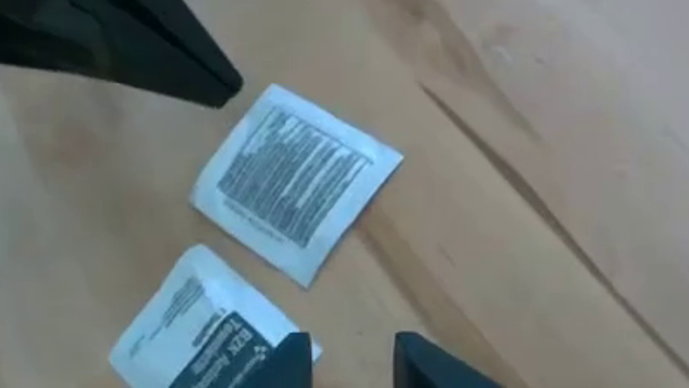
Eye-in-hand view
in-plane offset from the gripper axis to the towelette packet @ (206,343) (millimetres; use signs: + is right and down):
-43, 29
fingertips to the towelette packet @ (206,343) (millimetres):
80
